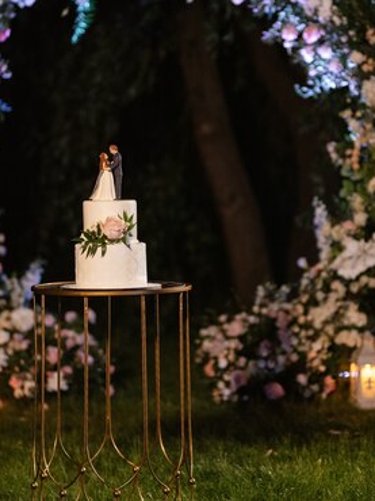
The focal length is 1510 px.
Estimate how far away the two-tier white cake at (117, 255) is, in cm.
555.5
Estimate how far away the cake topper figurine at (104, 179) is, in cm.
564.8
